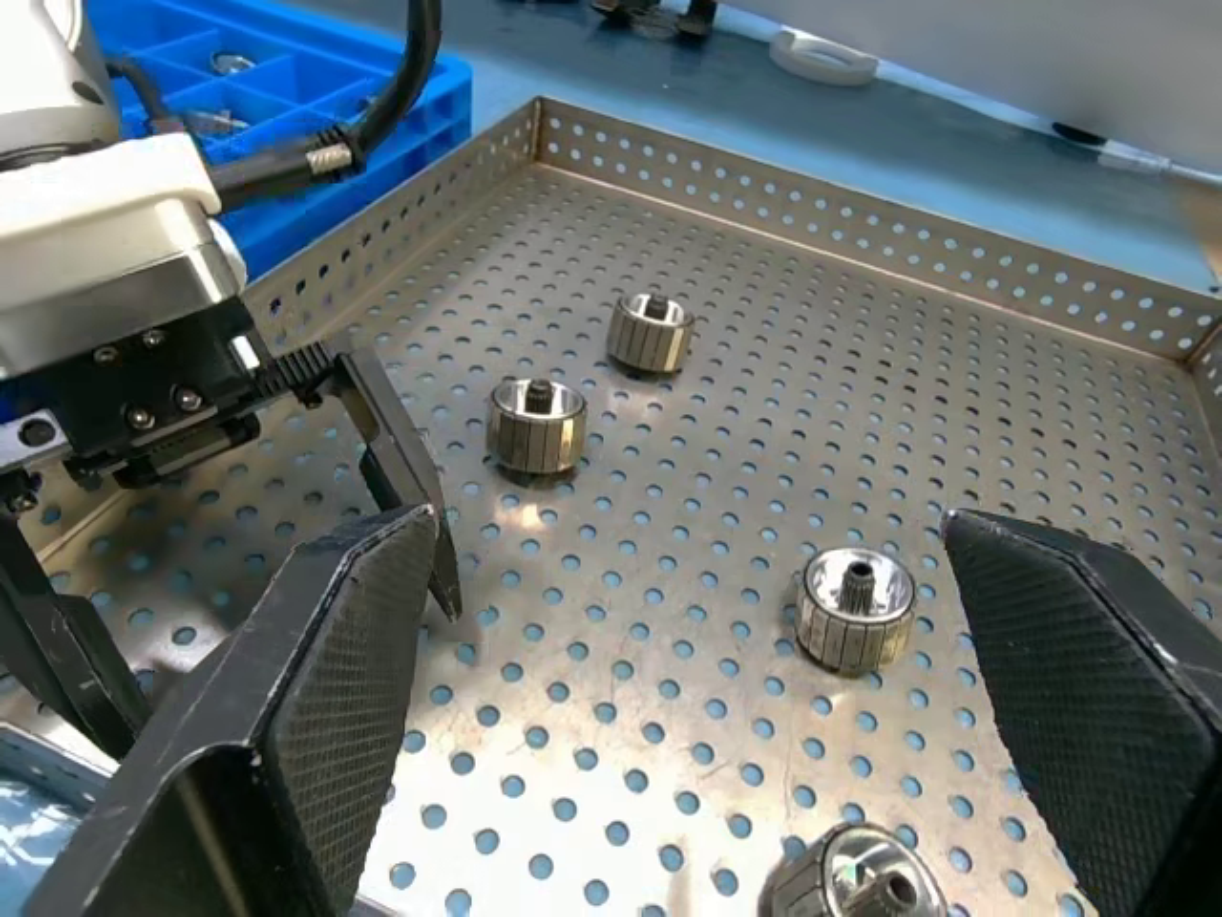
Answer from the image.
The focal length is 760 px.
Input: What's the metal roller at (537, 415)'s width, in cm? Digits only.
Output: 3.4
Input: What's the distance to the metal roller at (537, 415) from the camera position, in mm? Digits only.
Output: 261
